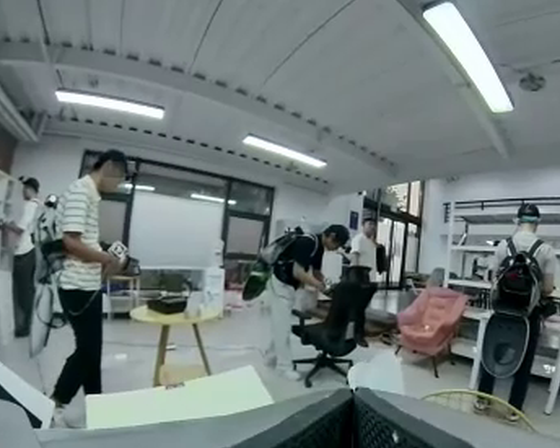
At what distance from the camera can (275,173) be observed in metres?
4.824

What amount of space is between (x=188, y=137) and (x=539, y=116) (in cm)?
446.7

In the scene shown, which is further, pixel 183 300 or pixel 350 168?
pixel 350 168

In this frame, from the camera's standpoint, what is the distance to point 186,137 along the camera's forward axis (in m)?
3.934

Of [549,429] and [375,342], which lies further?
[375,342]

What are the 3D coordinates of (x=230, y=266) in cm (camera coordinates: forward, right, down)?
(460.2, -91.9, 74.5)

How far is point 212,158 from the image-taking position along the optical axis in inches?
170.42

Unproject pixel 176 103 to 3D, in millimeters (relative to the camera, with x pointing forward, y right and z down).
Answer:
(2978, -1259, -1424)

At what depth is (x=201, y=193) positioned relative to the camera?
448.9 cm

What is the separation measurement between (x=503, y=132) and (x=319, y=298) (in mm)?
4021

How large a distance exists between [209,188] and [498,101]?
424.4 cm

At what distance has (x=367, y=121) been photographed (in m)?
2.715

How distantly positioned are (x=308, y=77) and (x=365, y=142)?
135.3 centimetres

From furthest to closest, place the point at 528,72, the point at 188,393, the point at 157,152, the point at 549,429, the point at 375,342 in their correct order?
the point at 157,152 > the point at 375,342 > the point at 528,72 > the point at 549,429 > the point at 188,393

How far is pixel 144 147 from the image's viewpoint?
13.251 ft

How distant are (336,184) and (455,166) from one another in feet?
8.001

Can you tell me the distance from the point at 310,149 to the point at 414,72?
1964 mm

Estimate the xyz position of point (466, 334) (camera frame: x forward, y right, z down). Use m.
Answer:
(2.344, 2.346, 1.381)

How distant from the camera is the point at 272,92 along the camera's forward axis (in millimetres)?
2546

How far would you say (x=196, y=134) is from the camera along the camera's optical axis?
3.797 meters

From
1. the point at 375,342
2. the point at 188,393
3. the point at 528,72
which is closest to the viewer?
the point at 188,393

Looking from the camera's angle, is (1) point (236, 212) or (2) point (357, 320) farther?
(1) point (236, 212)

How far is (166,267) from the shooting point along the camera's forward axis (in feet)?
13.459
